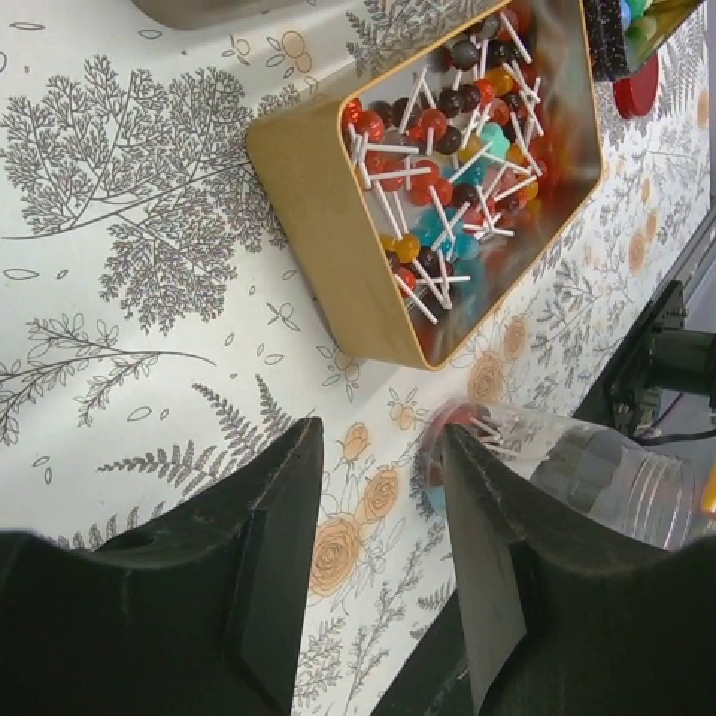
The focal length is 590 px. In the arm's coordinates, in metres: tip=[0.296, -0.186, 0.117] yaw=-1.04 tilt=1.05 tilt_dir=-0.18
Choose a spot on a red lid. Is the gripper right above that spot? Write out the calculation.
Red lid: pixel (634, 93)
Going straight down, the gripper lands at: (178, 382)
Gap right in the image: about 0.375 m
Gap up in the image: about 0.176 m
Image right, in the arm's axes = (cos(yaw), sin(yaw)) = (cos(-1.04), sin(-1.04)) = (0.506, -0.862)
Image up, in the arm's axes = (-sin(yaw), cos(yaw)) = (0.862, 0.506)
Move = gap right * image right + gap up * image up = 0.375 * (0.506, -0.862) + 0.176 * (0.862, 0.506) = (0.341, -0.234) m
New position = tip + move = (0.296, -0.186) + (0.341, -0.234) = (0.637, -0.420) m
Distance to move = sqrt(0.341^2 + (-0.234)^2) = 0.414 m
Lined up (within 0.02 m)? 0.414 >= 0.02, so no
